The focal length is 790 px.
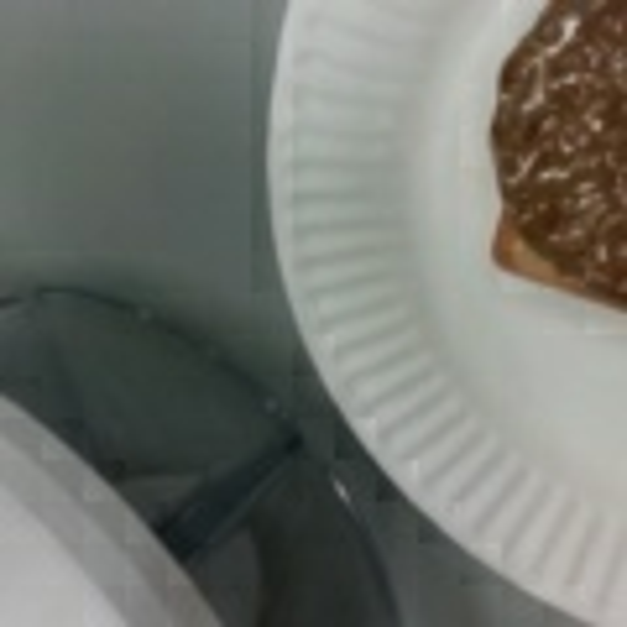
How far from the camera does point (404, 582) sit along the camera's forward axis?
26.8 cm

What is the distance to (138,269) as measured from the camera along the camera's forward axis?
10.88 inches

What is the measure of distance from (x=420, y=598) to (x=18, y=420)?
0.143 metres

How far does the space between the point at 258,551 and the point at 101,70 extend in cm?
15.9

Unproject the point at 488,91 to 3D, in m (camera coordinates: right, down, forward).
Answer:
(0.037, -0.061, 0.197)

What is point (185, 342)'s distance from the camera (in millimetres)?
274

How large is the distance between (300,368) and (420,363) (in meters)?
0.051

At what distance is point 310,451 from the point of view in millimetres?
266

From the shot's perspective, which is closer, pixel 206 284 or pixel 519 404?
pixel 519 404

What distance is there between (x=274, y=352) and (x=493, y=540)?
0.092 meters

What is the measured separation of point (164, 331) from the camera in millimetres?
276

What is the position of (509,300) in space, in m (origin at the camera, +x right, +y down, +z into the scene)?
(0.045, -0.010, 0.211)

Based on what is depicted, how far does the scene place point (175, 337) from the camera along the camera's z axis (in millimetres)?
275

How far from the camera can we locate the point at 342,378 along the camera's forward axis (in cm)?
22.6

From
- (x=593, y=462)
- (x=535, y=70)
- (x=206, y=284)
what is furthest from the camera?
(x=206, y=284)

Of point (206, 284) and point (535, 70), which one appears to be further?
point (206, 284)

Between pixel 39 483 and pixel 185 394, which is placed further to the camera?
pixel 185 394

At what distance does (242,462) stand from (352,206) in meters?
0.093

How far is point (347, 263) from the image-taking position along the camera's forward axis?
8.57 inches

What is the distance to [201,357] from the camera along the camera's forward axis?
27.2 cm

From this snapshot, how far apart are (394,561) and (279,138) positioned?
14.5 cm

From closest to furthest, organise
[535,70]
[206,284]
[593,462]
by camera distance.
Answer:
[535,70] → [593,462] → [206,284]

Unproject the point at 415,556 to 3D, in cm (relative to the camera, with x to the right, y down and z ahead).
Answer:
(2.5, 7.2, 26.2)
